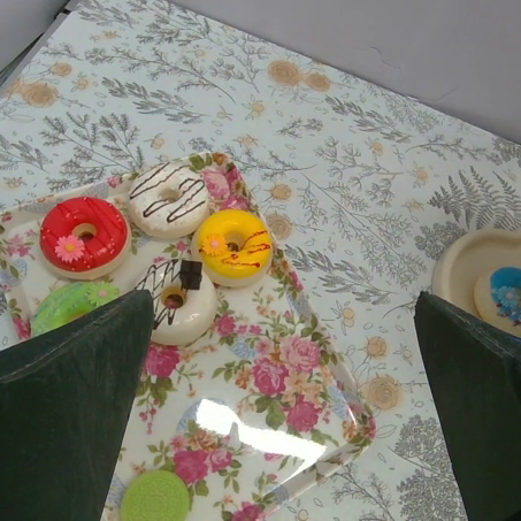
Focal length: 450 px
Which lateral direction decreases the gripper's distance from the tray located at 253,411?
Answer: left
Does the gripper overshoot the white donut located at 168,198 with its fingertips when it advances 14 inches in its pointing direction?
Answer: yes
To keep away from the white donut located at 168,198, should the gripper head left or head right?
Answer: right
